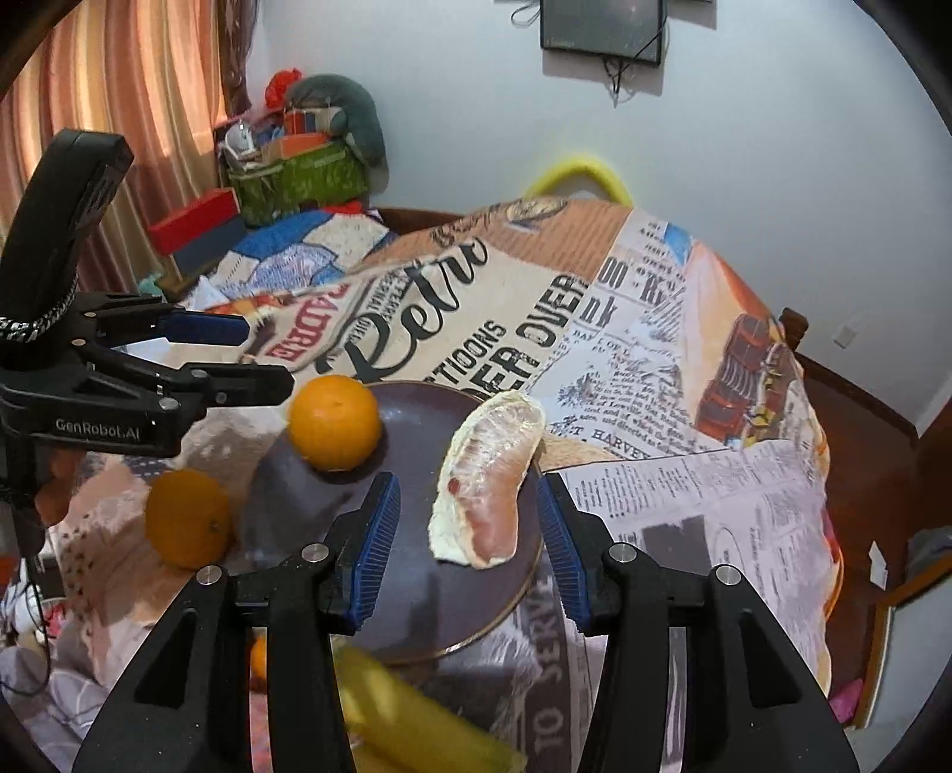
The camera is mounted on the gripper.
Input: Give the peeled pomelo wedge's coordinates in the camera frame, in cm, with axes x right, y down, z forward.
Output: 0.5, 7.4, 20.1
